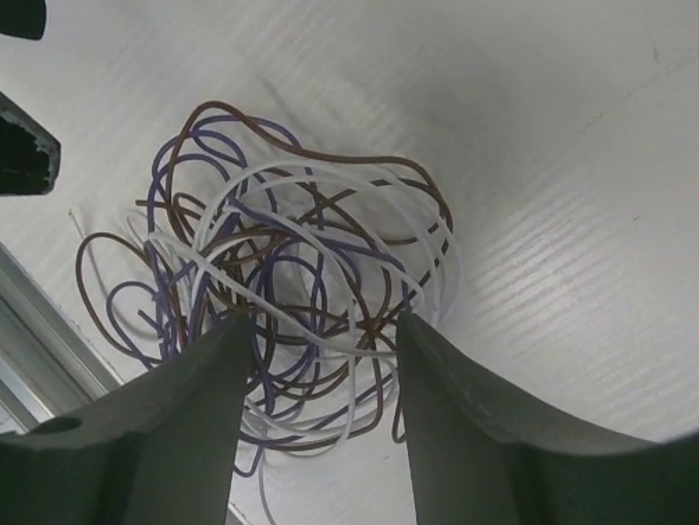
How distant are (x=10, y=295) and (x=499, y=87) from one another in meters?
0.21

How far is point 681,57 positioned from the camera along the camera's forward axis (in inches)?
6.61

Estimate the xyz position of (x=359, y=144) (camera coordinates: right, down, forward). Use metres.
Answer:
(0.004, -0.041, 0.187)

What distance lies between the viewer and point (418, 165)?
0.18 metres

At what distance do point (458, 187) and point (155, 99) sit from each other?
112mm

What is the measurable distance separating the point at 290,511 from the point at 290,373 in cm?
6.8

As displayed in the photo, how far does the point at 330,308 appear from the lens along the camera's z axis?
199 mm

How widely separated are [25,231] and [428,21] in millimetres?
173

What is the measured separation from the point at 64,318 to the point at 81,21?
0.12 metres

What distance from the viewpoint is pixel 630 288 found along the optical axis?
18.5 centimetres

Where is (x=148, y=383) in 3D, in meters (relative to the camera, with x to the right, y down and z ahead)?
(-0.035, 0.021, 0.095)

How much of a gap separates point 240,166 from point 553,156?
107 millimetres

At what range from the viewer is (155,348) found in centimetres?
21.8

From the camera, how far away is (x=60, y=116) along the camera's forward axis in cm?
20.0

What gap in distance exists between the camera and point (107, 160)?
0.661 ft

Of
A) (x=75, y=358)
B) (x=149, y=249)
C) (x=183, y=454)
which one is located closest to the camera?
(x=183, y=454)

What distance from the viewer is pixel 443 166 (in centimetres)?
18.5

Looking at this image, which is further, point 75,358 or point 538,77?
point 75,358

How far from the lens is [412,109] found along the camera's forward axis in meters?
0.18

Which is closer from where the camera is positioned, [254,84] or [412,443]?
[412,443]

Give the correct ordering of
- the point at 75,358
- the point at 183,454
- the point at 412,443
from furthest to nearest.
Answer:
the point at 75,358, the point at 412,443, the point at 183,454

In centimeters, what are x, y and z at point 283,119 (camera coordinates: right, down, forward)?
(-2.2, -5.0, 18.9)
